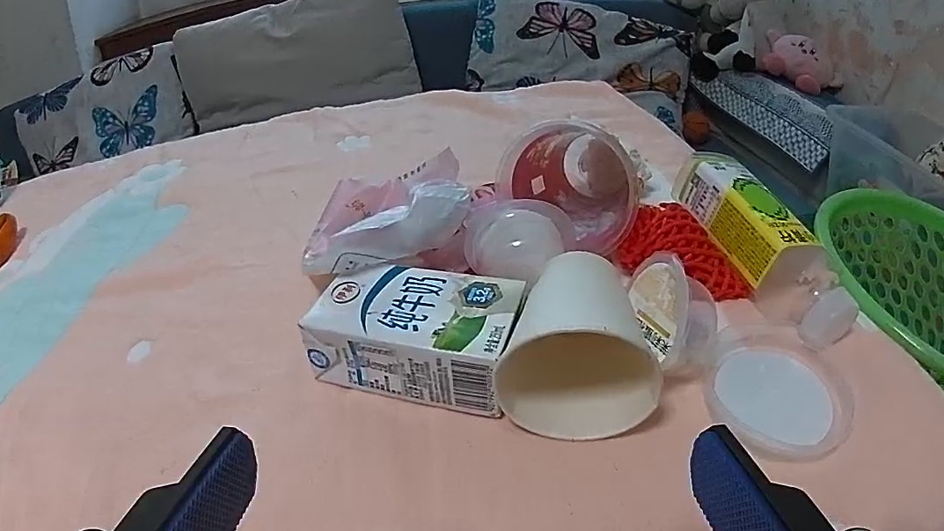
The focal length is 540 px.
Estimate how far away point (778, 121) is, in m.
1.072
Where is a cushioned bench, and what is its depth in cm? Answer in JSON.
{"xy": [295, 60], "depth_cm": 118.0}
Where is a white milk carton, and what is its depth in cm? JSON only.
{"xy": [413, 337], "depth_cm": 25.3}
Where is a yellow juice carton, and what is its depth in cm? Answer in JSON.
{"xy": [748, 218], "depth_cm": 31.1}
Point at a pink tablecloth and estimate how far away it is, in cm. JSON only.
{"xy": [136, 298], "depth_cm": 36.9}
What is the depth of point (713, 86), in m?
1.296
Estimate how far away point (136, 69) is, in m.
1.144
